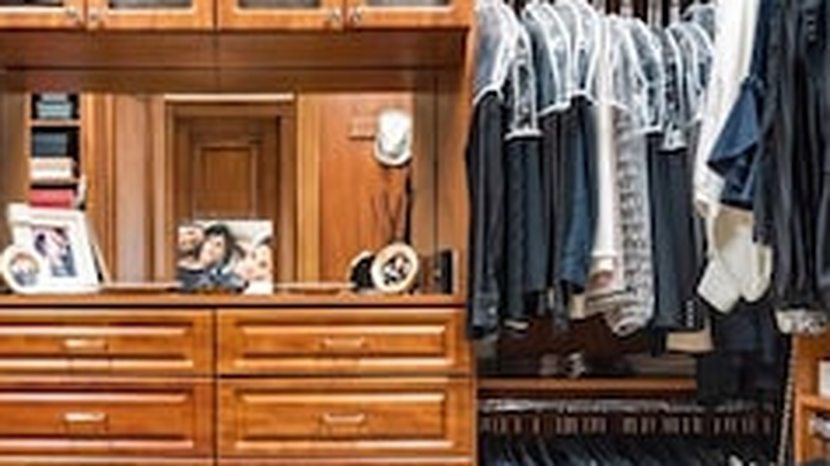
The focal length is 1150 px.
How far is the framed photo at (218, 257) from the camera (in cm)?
300.8
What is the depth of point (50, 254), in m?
2.93
